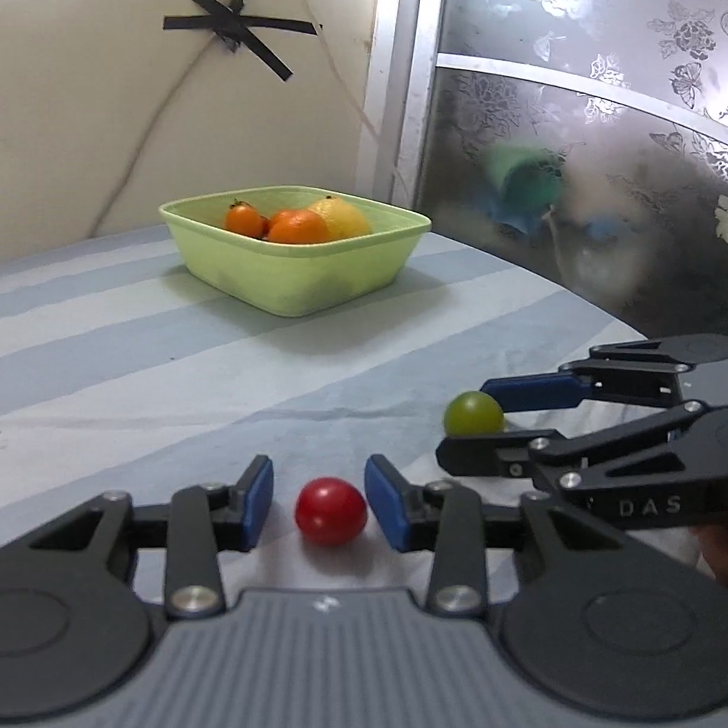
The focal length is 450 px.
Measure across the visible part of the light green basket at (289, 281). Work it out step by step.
Actual size ≈ 17.4 cm
Edges: (180, 251), (411, 251)
Size in pixels = 411 − 180 = 231 px
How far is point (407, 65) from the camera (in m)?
0.571
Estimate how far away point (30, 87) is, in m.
0.318
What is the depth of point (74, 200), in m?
0.418
